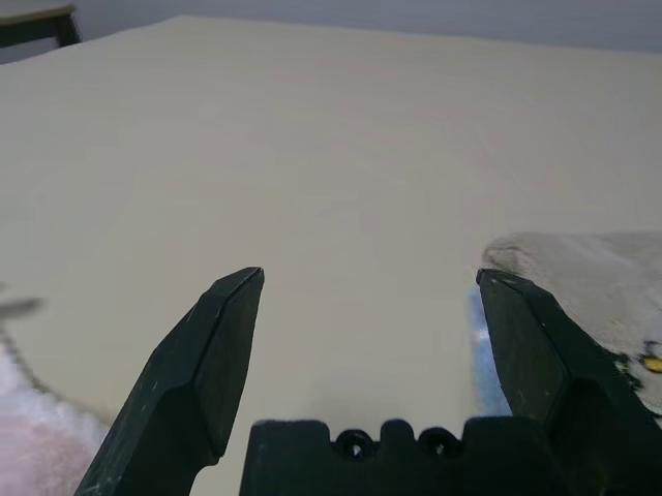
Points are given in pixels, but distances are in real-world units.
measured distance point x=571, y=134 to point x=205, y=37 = 77 cm
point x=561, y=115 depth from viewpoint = 51 cm
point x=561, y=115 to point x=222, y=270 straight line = 48 cm
